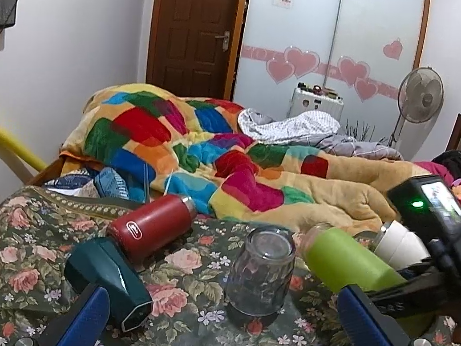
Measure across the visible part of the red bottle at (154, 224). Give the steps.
Actual size ~ 5.8 cm
Opposite edges: (142, 206), (167, 243)
Size in pixels = sqrt((167 - 142)**2 + (243 - 206)**2) = 45 px
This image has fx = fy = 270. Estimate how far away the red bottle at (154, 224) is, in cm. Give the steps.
Depth = focal length * actual size / size in pixels = 270 * 5.8 / 45 = 34.8 cm
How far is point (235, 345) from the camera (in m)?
0.26
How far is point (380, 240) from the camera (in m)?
0.32
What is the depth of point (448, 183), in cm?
102.7
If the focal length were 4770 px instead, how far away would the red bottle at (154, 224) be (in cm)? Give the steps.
Depth = focal length * actual size / size in pixels = 4770 * 5.8 / 45 = 614.8 cm
